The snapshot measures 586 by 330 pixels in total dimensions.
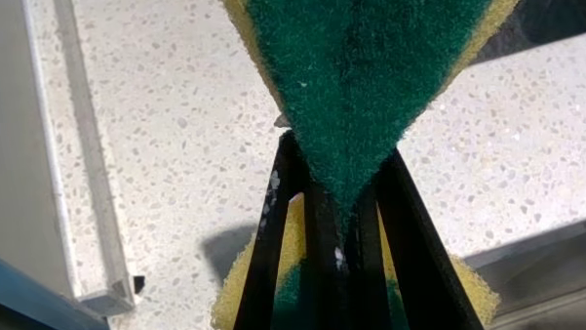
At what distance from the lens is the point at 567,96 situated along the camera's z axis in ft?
1.144

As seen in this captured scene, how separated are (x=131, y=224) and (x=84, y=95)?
0.225 feet

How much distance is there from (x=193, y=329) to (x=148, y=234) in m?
0.053

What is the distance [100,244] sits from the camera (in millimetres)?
275

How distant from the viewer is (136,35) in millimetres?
364

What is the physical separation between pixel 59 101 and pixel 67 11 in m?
0.066

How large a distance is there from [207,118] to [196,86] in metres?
0.021

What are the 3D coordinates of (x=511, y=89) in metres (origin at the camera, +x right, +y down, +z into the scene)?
(0.119, -0.041, 0.350)

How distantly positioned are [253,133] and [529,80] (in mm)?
155

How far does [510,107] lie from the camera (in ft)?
1.132

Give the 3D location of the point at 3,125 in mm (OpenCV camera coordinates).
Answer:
(-109, -15, 235)

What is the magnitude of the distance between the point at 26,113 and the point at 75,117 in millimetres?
30

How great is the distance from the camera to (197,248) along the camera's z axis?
0.314 metres

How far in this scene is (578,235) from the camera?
1.079 ft

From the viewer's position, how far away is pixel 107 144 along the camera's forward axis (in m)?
0.336

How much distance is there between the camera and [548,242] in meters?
0.322

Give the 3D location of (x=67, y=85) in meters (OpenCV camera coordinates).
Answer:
(-0.108, -0.038, 0.301)

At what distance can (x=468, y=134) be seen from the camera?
33.8 cm
